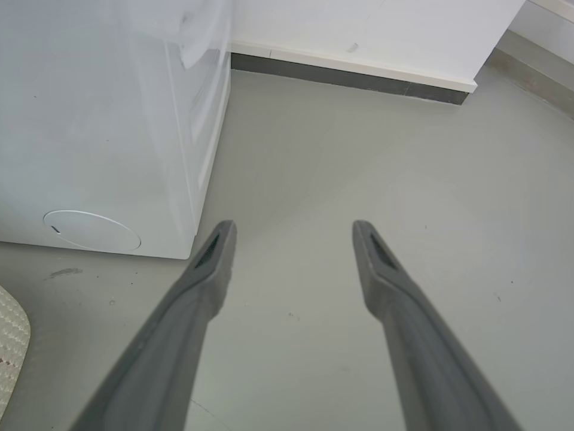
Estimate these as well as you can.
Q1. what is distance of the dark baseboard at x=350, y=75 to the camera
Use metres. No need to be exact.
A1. around 0.83 metres

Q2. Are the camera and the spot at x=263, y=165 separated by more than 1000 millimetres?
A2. nope

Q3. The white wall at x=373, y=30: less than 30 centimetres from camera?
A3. nope

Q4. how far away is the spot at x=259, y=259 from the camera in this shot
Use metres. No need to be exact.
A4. around 0.50 metres

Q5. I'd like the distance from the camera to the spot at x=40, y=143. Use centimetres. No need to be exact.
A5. around 25 centimetres

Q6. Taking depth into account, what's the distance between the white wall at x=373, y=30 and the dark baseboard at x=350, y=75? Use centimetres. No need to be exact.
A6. around 13 centimetres

